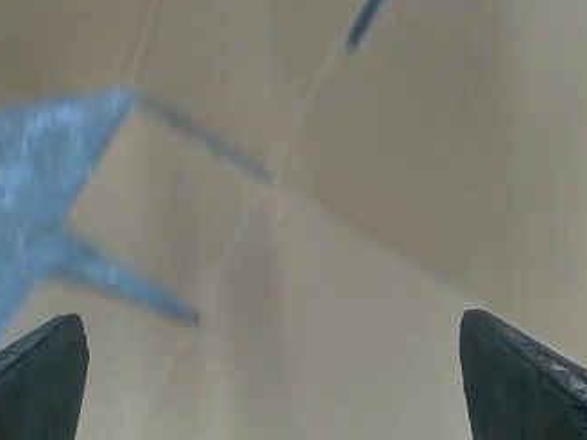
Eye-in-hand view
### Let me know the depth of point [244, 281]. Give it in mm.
254 mm

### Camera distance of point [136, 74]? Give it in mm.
259 mm

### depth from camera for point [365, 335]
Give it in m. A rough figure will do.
0.26 m

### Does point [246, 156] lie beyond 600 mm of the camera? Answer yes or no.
no

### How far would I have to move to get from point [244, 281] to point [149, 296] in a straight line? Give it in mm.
35 mm

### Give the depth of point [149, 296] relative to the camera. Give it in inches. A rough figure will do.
10 in

